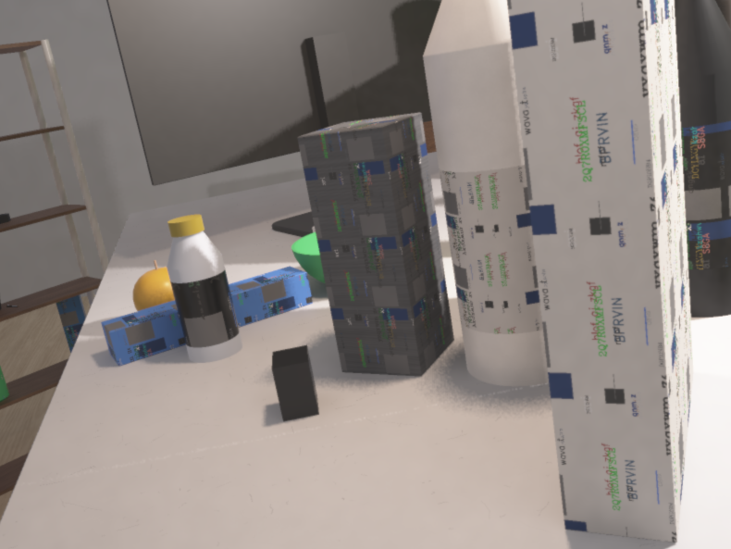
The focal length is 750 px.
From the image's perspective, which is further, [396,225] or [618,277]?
[396,225]

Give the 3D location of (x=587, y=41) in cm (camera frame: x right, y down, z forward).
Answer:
(8.7, -9.2, 29.7)

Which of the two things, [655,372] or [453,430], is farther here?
[453,430]

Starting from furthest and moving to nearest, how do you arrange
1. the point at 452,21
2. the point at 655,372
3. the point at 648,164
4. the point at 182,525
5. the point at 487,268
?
the point at 487,268 > the point at 452,21 > the point at 182,525 > the point at 655,372 > the point at 648,164

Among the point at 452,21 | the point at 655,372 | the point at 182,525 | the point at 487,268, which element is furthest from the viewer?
the point at 487,268

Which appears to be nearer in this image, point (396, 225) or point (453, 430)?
point (453, 430)

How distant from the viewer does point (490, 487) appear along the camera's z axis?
0.419 metres

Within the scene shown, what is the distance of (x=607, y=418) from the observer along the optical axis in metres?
0.345

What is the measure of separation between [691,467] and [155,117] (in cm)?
82.7

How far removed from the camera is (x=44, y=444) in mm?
573

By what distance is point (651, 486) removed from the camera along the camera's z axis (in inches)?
13.63

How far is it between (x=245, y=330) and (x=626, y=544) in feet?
1.543

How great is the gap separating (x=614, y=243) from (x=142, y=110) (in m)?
0.824

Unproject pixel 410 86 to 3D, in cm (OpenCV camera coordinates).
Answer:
(7.3, -30.6, 122.9)

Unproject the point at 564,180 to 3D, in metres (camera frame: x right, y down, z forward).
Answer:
(0.084, -0.039, 0.318)

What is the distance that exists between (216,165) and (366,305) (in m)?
0.568

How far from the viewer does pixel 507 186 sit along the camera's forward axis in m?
0.492

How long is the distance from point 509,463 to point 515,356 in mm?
104

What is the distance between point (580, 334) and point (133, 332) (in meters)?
0.493

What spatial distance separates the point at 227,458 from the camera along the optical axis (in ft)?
1.650

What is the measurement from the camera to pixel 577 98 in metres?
0.306

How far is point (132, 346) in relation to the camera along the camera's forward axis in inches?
28.20

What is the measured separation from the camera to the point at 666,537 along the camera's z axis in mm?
351
